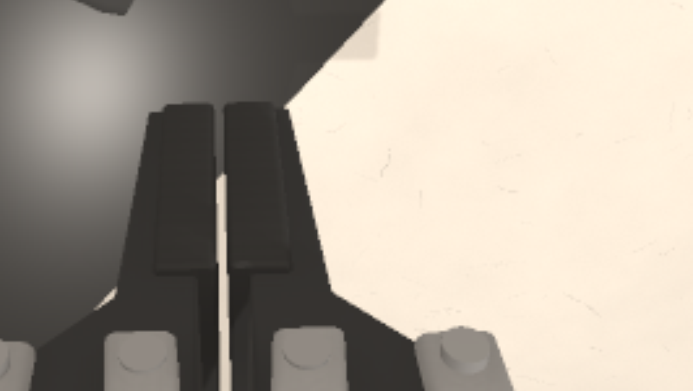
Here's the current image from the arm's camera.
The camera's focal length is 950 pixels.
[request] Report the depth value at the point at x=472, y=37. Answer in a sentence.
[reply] The point at x=472, y=37 sits about 26.7 cm away.
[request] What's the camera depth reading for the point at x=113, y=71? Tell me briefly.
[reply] 26.0 cm, roughly.
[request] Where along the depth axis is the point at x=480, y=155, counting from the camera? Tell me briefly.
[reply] Looks like 29.3 cm.
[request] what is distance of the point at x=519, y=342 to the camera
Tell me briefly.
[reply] Roughly 34.5 cm.
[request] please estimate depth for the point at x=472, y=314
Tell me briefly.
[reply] Approximately 33.4 cm.
